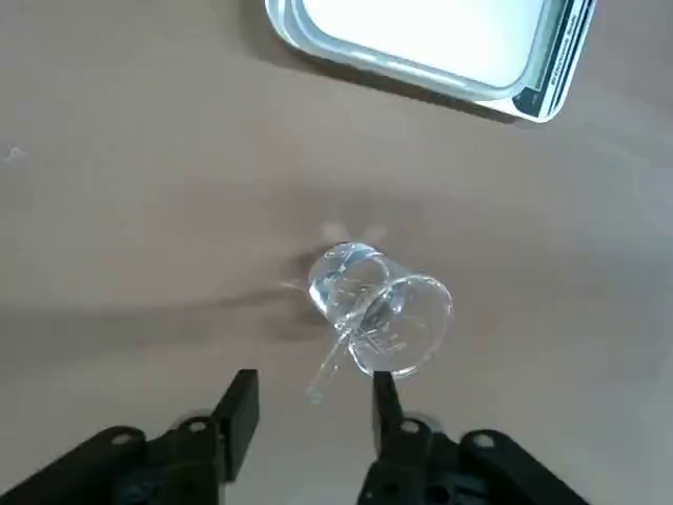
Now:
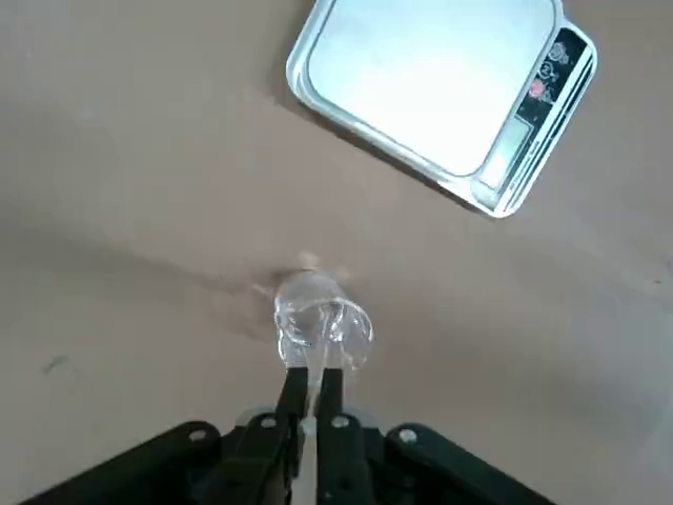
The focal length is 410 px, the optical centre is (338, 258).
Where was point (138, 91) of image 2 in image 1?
[78, 96]
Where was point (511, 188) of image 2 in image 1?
[553, 83]
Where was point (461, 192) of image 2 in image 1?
[502, 105]
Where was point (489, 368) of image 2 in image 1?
[550, 282]
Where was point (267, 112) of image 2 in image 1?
[253, 74]
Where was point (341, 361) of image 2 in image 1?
[429, 341]
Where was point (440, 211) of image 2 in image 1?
[475, 134]
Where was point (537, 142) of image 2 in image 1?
[574, 16]
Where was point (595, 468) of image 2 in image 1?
[653, 337]
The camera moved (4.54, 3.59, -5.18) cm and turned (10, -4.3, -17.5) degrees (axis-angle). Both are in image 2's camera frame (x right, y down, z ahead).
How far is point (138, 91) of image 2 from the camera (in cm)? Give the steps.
Match in image 1: (78, 96)
Lens distortion: small
Without the rotation = (78, 96) rotated by (-10, 4.3, 17.5) degrees = (177, 120)
Disparity in x = 177 - 138 = 39 px
Pixels from centre = 177 - 338 = -161 px
Depth = (focal length * move right - pixels from centre * move ahead) / disparity = (410 * 4.54 - (-161) * (-5.18)) / 39 = (1861.4 - 833.98) / 39 = 1027.42 / 39 = 26.3 cm
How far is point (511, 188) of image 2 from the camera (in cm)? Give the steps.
Match in image 1: (553, 83)
Lens distortion: small
Without the rotation = (553, 83) rotated by (-10, 4.3, 17.5) degrees = (616, 231)
Disparity in x = 616 - 511 = 105 px
Pixels from centre = 616 - 338 = 278 px
Depth = (focal length * move right - pixels from centre * move ahead) / disparity = (410 * 4.54 - 278 * (-5.18)) / 105 = (1861.4 - (-1440.04)) / 105 = 3301.44 / 105 = 31.4 cm
